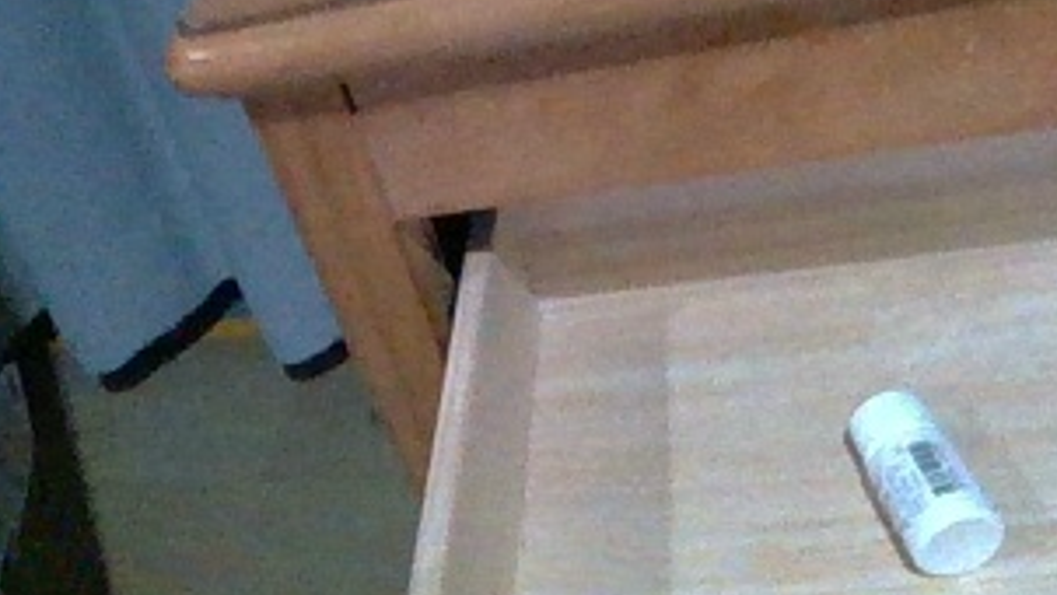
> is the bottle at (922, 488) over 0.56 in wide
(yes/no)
Yes.
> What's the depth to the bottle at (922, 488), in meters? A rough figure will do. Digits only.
0.44
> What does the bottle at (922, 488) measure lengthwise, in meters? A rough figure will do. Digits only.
0.07
